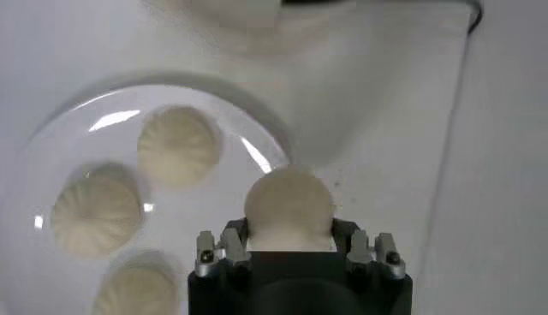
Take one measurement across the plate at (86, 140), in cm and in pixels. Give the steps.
Physical span ≈ 21.1 cm
Edge pixels: (127, 87), (150, 263)
Span in pixels = √((150 − 127)² + (263 − 87)²) = 177 px
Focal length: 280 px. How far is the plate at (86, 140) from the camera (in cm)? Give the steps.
Depth = focal length × physical span / span in pixels = 280 × 21.1 / 177 = 33.4 cm
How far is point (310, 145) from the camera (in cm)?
38.8
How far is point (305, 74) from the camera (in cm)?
38.2
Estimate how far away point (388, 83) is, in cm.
41.0
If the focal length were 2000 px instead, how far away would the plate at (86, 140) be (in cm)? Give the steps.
Depth = focal length × physical span / span in pixels = 2000 × 21.1 / 177 = 238.4 cm
